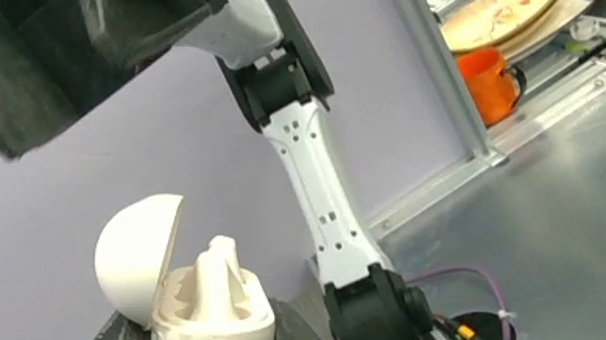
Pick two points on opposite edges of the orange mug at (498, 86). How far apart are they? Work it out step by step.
Actual size ≈ 10.0 cm
Endpoints: (482, 50), (510, 113)
Apparent size = √((510 - 482)² + (113 - 50)²) = 69 px
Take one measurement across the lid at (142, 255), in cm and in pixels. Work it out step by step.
Actual size ≈ 1.5 cm
Endpoints: (97, 242), (169, 263)
Apparent size = √((169 - 97)² + (263 - 242)²) = 75 px
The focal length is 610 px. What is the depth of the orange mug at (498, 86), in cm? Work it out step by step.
Depth = focal length · actual size / apparent size = 610 · 10.0 / 69 = 88.4 cm
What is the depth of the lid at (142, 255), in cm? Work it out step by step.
Depth = focal length · actual size / apparent size = 610 · 1.5 / 75 = 12.2 cm
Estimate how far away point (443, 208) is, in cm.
82.3
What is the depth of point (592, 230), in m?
0.647
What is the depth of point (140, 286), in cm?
11.4
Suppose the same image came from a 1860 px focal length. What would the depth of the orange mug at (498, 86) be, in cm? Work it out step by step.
Depth = focal length · actual size / apparent size = 1860 · 10.0 / 69 = 269.6 cm
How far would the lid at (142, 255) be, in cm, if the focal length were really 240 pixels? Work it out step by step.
Depth = focal length · actual size / apparent size = 240 · 1.5 / 75 = 4.8 cm
